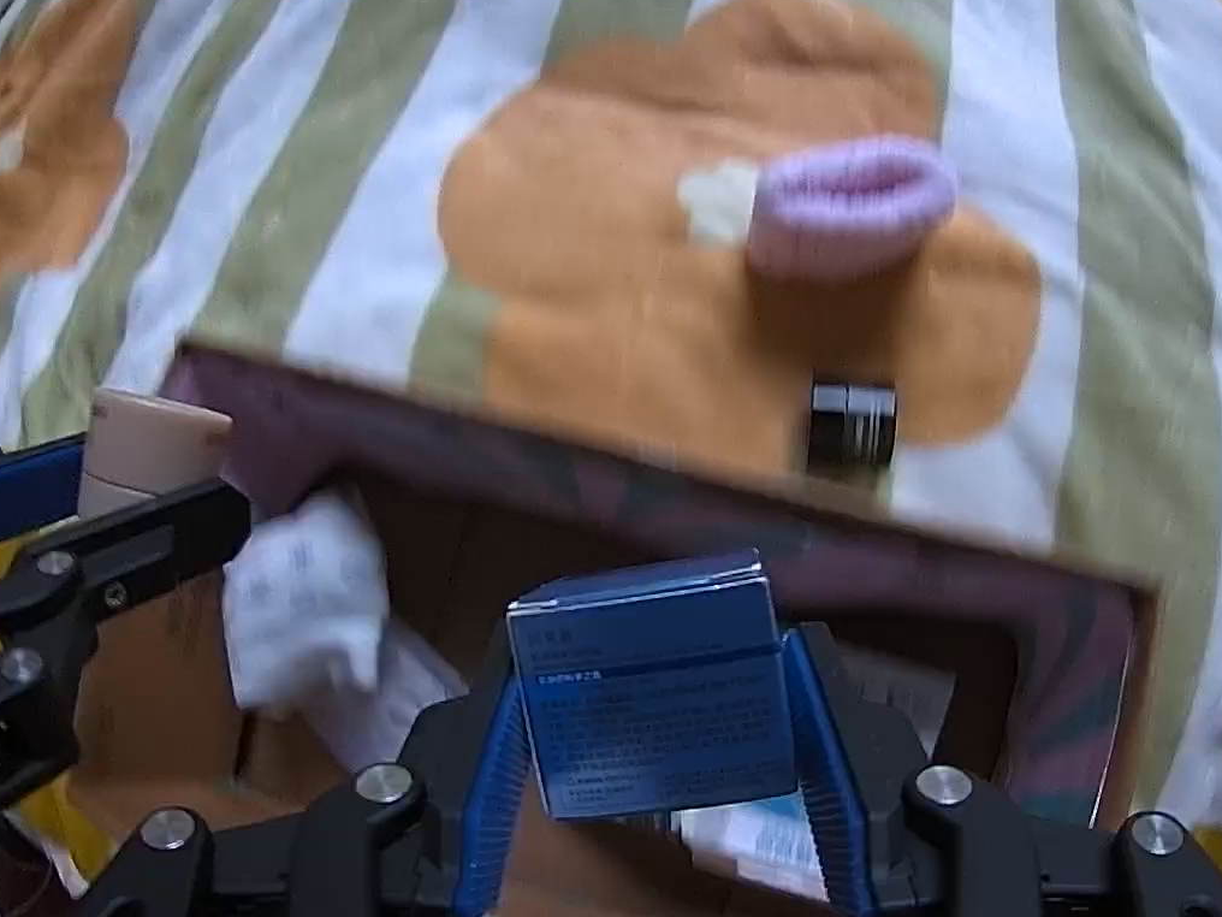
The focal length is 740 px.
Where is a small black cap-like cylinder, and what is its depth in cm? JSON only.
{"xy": [854, 420], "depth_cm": 25.4}
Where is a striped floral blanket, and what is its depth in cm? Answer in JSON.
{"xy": [1075, 35], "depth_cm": 29.2}
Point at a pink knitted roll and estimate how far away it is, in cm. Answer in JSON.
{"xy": [847, 201], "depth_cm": 24.8}
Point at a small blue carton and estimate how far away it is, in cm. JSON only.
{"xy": [656, 684], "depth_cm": 10.3}
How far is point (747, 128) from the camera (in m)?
0.31
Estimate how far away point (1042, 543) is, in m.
0.24
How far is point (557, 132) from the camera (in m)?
0.32
